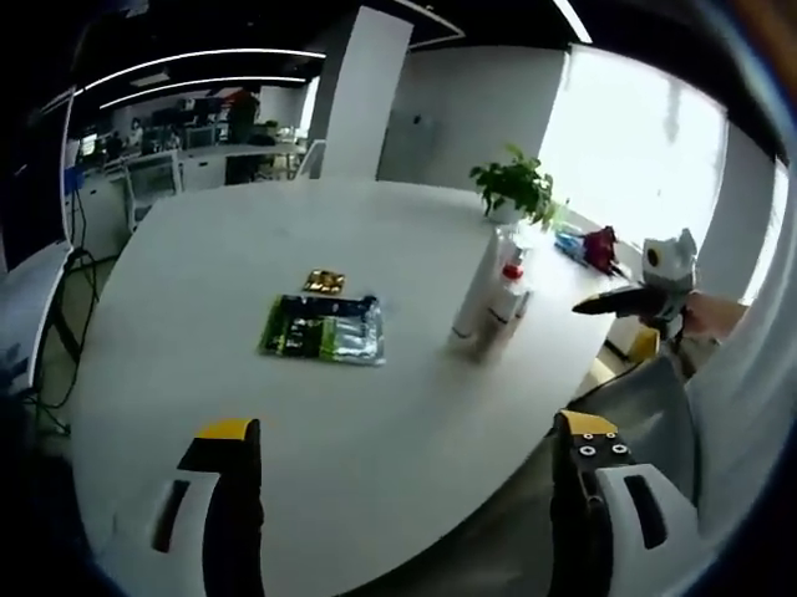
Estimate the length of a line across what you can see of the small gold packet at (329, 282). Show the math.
True size ≈ 6.6 cm
Endpoints: (305, 282), (344, 282)
Size in the image = 344 - 305 = 39 px
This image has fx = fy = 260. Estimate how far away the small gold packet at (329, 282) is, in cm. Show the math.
Distance = focal length · true size / size in the image = 260 · 6.6 / 39 = 44.0 cm
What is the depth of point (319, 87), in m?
2.190
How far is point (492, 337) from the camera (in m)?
0.322
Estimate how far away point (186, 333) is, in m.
0.266
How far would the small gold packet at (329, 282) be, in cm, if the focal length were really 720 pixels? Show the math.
Distance = focal length · true size / size in the image = 720 · 6.6 / 39 = 121.8 cm
